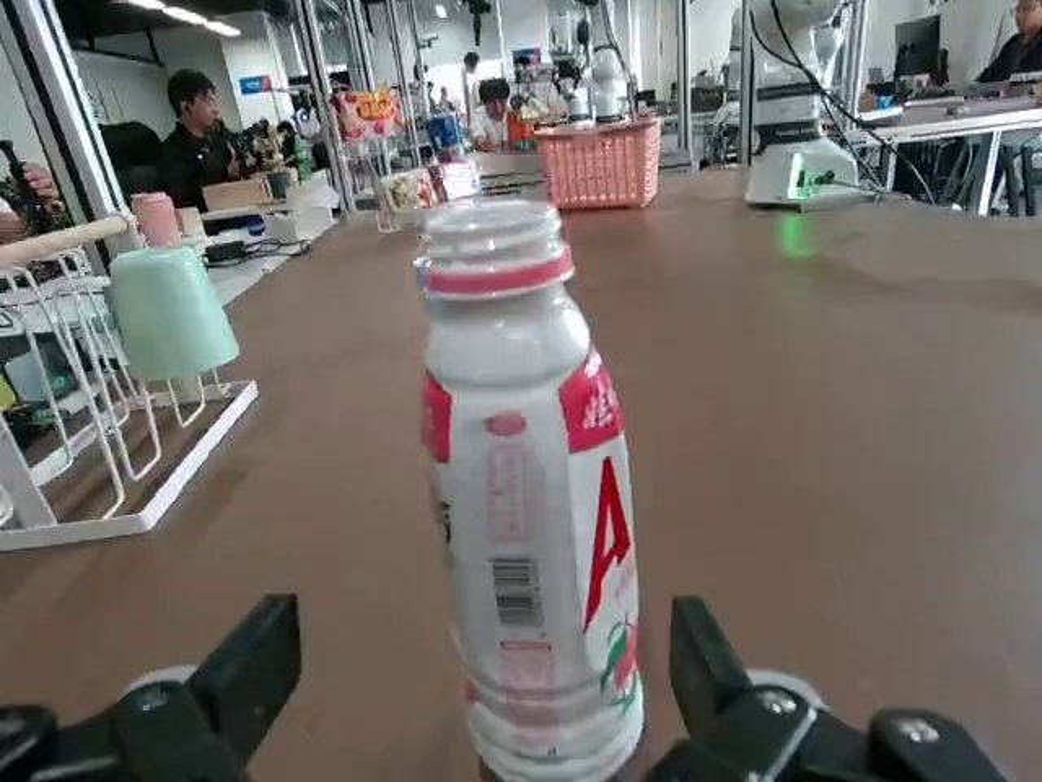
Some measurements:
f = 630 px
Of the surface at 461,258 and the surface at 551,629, the surface at 461,258 is higher.
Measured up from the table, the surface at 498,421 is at 15 centimetres.
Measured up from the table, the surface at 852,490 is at 0 centimetres.
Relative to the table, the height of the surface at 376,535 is 0 centimetres.
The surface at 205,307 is 12 centimetres above the table.
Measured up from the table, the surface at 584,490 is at 13 centimetres.
